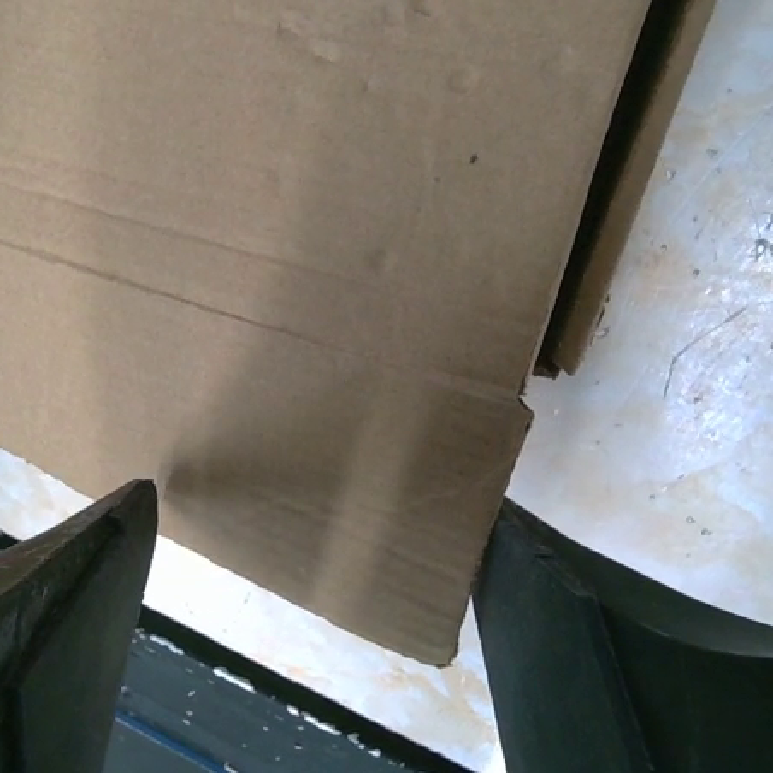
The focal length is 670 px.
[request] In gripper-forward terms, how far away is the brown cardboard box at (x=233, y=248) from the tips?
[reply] Moving straight along its axis, the tool tip reaches the level of the brown cardboard box at (x=233, y=248) after 1.1 in.
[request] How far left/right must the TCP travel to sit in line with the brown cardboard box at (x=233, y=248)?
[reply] The arm's lateral step to align the jaws with the brown cardboard box at (x=233, y=248) is 0.5 in left.
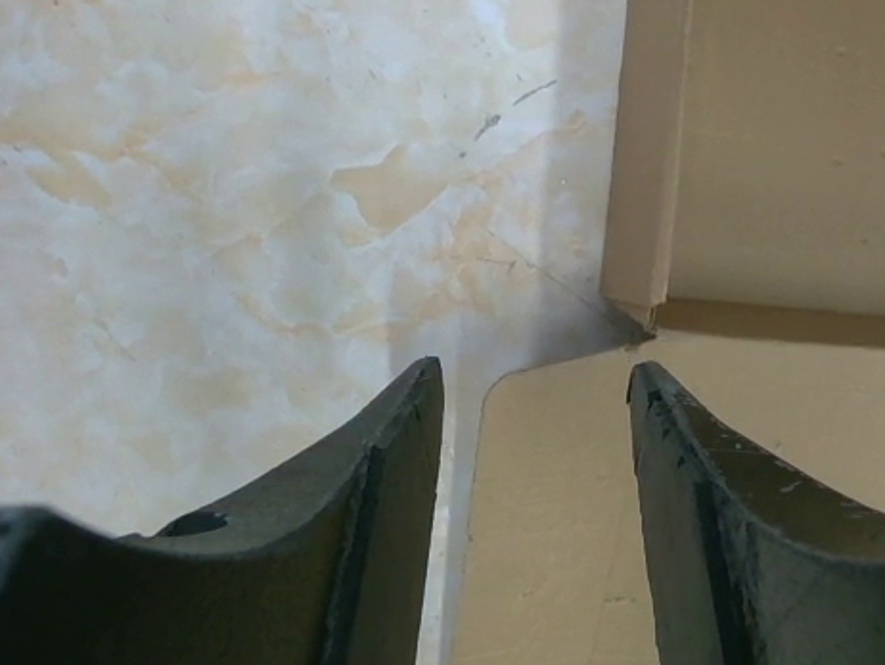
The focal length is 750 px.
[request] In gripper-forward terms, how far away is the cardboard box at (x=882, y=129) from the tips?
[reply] Moving straight along its axis, the tool tip reaches the level of the cardboard box after 7.0 in.
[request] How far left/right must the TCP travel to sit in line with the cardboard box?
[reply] The arm's lateral step to align the jaws with the cardboard box is 5.7 in right.
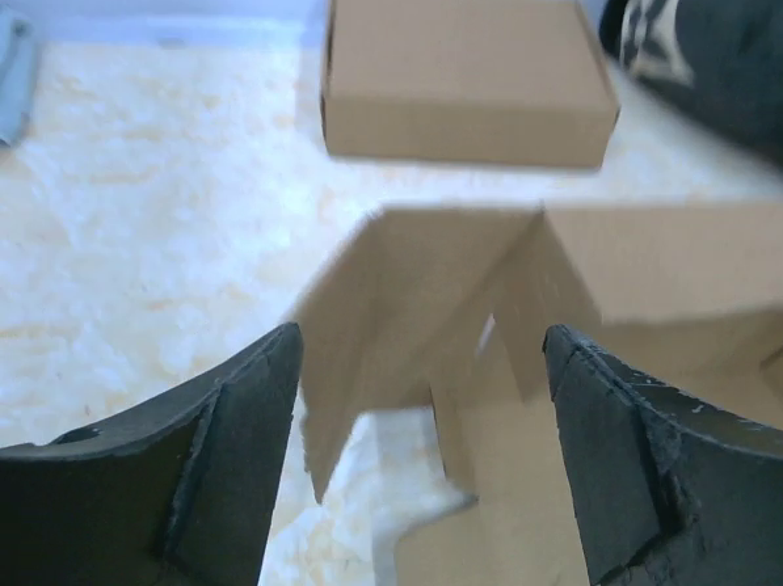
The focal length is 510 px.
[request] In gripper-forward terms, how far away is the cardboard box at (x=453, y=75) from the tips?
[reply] Moving straight along its axis, the tool tip reaches the level of the cardboard box at (x=453, y=75) after 13.4 in.
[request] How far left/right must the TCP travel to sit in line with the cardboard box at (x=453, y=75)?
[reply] The arm's lateral step to align the jaws with the cardboard box at (x=453, y=75) is 0.8 in right.
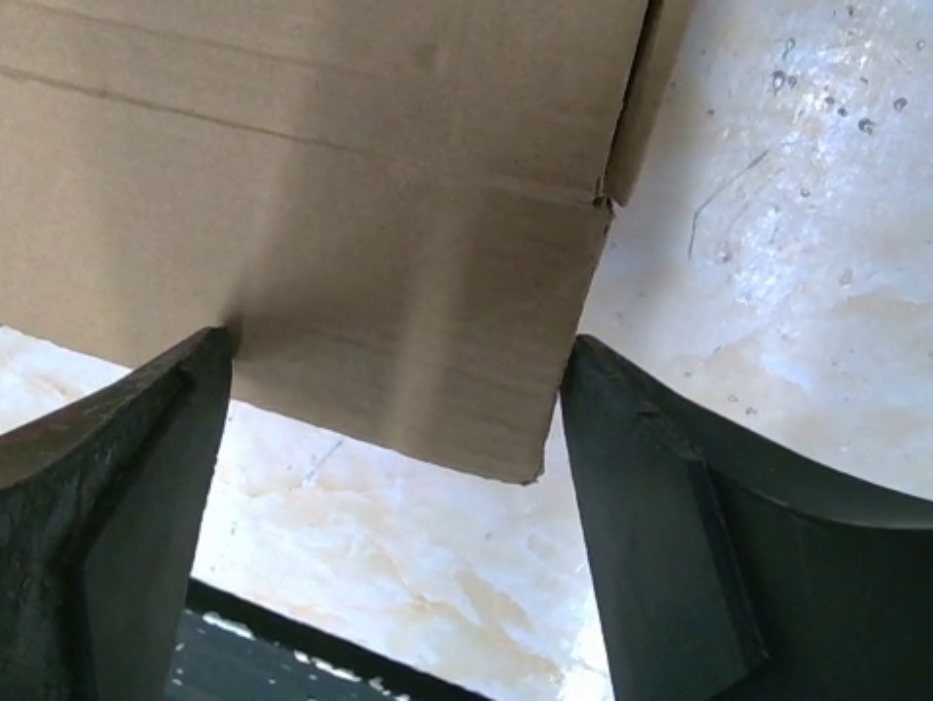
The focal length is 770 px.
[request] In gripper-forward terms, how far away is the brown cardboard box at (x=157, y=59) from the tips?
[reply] Moving straight along its axis, the tool tip reaches the level of the brown cardboard box after 1.1 in.
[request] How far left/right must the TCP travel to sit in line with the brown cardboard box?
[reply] The arm's lateral step to align the jaws with the brown cardboard box is 1.5 in left.
